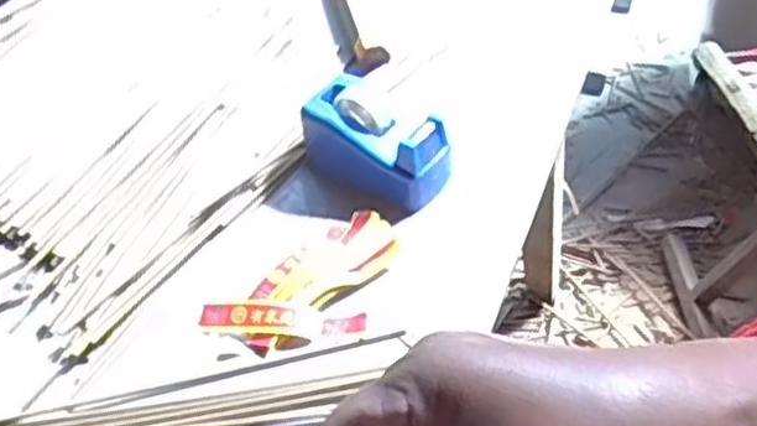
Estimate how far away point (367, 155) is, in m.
0.572
